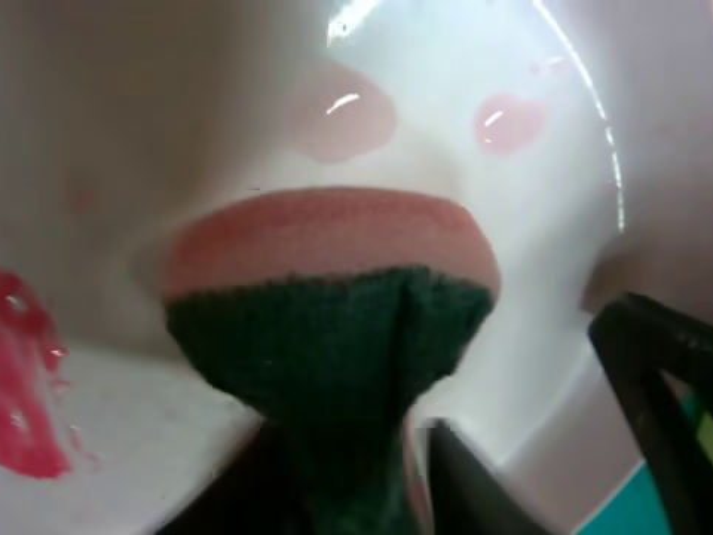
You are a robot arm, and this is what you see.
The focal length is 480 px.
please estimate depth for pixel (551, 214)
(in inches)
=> 3.9 inches.
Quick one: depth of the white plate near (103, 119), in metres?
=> 0.074 metres.
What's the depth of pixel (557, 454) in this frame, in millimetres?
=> 127 millimetres.
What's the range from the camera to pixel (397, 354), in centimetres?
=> 6.7 centimetres.
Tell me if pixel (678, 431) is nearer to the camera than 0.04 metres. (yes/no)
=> No.
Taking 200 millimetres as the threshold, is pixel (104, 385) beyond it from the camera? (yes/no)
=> No.
